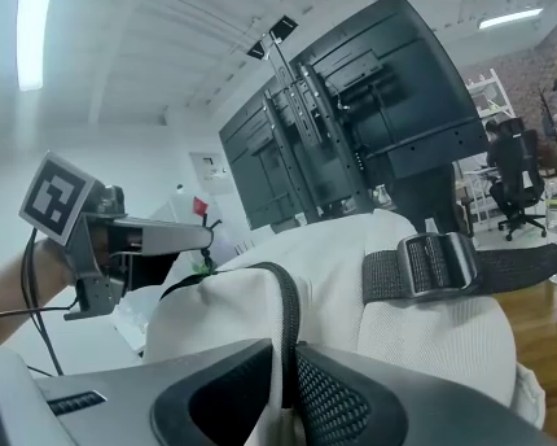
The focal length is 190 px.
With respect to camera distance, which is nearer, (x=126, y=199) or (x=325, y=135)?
(x=325, y=135)

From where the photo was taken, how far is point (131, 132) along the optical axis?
2026mm

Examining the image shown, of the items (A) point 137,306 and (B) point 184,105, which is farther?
(B) point 184,105

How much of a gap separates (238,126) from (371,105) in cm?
77.6

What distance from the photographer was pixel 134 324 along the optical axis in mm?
810

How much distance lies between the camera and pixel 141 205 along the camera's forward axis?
190.3cm

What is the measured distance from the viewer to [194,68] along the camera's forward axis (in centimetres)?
194.5

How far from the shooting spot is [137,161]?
6.568 feet

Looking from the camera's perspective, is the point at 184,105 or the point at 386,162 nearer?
the point at 386,162

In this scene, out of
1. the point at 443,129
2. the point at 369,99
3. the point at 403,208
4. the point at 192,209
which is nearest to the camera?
the point at 443,129

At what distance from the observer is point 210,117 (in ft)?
9.051

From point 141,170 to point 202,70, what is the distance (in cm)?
142.0

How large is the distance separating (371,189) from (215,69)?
259.7 cm

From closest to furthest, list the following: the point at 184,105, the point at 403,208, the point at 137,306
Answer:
the point at 137,306 → the point at 403,208 → the point at 184,105

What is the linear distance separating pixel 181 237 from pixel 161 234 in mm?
22

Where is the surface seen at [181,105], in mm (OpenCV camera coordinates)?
(-1381, -1696, 2466)

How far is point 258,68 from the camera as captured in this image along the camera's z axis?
2.149 meters

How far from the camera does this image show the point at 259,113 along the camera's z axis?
982mm

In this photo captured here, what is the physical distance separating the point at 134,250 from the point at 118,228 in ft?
0.087

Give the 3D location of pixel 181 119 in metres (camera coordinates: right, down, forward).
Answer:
(-1.319, -1.425, 2.406)

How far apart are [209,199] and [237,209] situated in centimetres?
75.0

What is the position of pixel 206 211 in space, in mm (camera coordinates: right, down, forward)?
(-682, -110, 1808)

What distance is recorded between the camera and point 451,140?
18.72 inches
